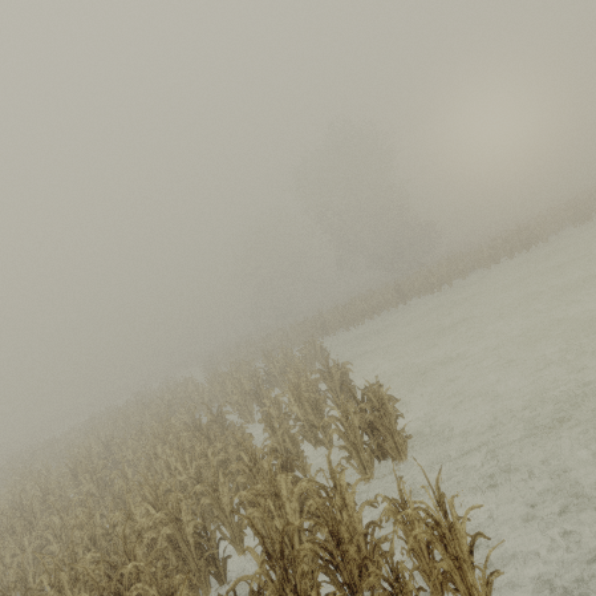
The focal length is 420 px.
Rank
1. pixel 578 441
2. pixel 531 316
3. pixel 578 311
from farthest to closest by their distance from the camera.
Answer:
pixel 531 316 > pixel 578 311 > pixel 578 441

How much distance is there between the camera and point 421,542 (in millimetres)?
5311

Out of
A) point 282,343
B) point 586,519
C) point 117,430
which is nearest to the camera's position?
point 586,519

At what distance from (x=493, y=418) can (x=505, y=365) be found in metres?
3.13

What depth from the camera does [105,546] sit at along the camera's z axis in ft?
27.9

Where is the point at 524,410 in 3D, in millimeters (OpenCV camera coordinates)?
(4857, 2377, 9138)

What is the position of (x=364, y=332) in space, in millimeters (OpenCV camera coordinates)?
(4270, 2113, 27146)

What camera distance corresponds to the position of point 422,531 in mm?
4810

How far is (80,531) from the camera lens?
940 cm

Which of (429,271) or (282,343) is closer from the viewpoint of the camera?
(429,271)

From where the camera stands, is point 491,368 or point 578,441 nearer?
point 578,441

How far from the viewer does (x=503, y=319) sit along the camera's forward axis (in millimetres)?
16443

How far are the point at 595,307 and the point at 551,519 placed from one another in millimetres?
9874

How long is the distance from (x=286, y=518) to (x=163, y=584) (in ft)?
5.94

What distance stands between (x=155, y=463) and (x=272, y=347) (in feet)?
71.1

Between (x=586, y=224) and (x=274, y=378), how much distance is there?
25.4 metres

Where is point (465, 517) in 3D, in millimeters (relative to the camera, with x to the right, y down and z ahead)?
(1840, 2375, 4813)

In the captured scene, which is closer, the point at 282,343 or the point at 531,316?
the point at 531,316

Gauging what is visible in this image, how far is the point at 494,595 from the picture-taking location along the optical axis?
5.24 m

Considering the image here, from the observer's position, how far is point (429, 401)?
11.9m
